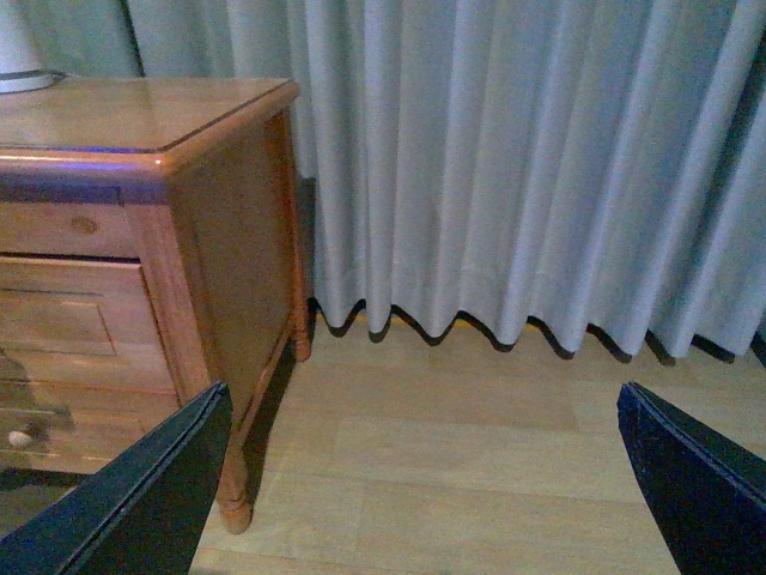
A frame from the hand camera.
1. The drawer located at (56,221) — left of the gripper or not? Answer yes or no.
Yes.
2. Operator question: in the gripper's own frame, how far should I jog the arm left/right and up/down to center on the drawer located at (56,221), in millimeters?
285 mm to the left, 77 mm down.
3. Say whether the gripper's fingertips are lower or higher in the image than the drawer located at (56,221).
Lower.
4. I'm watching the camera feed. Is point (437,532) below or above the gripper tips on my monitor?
Below.
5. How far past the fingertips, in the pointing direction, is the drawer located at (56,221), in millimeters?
About 299 mm.
